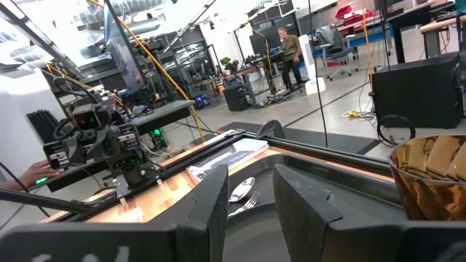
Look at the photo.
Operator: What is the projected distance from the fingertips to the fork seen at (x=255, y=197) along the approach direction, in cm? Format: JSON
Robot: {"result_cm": 29.1}
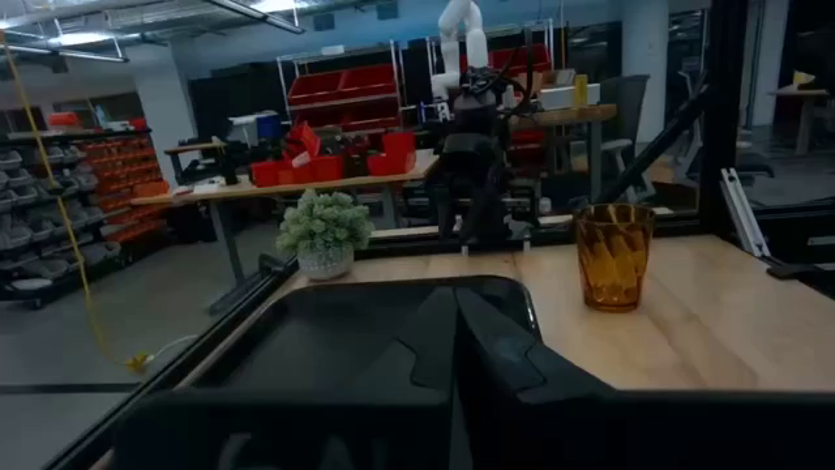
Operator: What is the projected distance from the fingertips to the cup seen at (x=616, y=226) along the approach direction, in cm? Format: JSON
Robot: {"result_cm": 34.3}
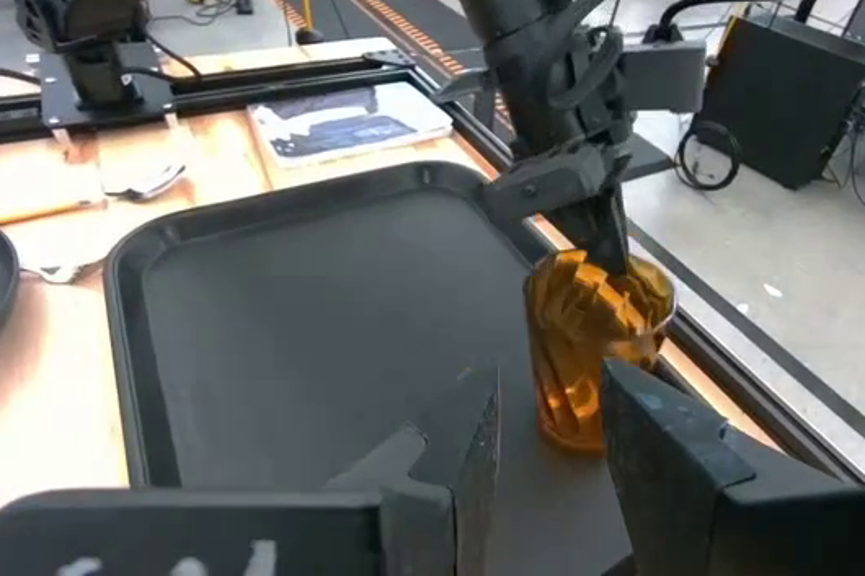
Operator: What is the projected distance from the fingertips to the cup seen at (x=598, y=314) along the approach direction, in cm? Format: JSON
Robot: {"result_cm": 18.3}
